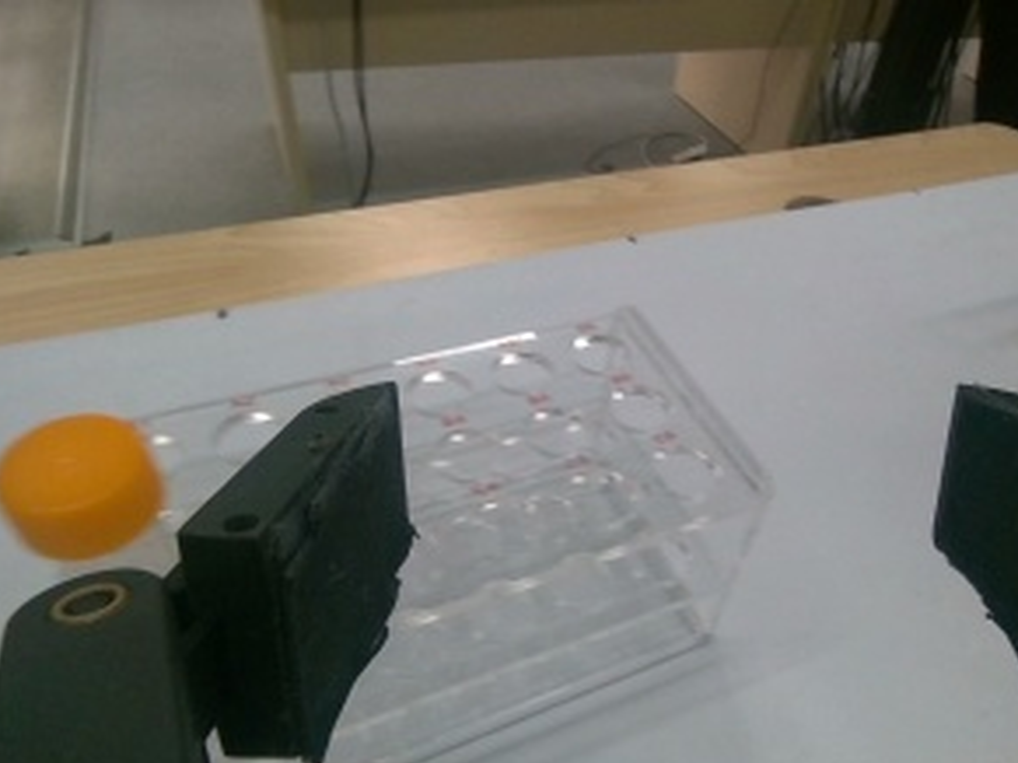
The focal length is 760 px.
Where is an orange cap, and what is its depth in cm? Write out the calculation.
Position in the image: (78, 481)
Opposite edges: (50, 426), (105, 550)
Span in the image = sqrt((105 - 50)^2 + (550 - 426)^2) = 136 px
True span: about 2.1 cm
Depth = focal length * true span / span in the image = 760 * 2.1 / 136 = 11.7 cm
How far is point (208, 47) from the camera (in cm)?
221.5
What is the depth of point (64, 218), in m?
1.528
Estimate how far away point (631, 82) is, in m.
2.331
